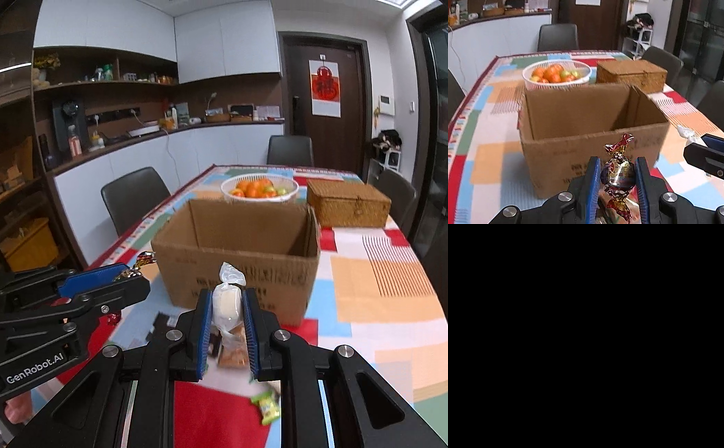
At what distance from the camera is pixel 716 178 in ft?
1.095

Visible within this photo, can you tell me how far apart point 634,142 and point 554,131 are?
196 mm

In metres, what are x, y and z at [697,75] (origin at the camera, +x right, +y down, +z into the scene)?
(1.085, -0.373, 1.564)

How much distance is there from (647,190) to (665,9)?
7.258ft

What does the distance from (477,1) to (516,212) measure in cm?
241.2

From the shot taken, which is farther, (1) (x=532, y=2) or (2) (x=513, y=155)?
(1) (x=532, y=2)

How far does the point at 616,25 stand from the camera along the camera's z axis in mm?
2318

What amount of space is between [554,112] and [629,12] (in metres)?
2.266

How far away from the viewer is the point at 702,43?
144.0 centimetres

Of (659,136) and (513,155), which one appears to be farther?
(513,155)

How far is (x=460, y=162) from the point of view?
36.3cm

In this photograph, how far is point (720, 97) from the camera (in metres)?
0.605

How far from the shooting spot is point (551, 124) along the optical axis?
392 millimetres

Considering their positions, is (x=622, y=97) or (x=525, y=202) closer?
(x=525, y=202)

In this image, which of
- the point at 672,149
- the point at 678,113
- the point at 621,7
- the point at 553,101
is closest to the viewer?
the point at 553,101

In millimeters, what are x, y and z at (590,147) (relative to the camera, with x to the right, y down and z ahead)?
(6, 49, 254)

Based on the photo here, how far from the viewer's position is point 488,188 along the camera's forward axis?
31.8 centimetres

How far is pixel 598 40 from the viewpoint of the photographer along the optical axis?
2447mm

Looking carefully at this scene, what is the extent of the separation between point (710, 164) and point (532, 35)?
1.998 m

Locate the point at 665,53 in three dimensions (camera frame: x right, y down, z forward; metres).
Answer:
(0.416, -0.319, 0.899)

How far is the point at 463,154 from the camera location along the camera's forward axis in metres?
0.387

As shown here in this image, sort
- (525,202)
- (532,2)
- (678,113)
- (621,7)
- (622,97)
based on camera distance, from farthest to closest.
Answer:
(621,7) > (532,2) > (678,113) > (622,97) > (525,202)

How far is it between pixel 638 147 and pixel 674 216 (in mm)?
225
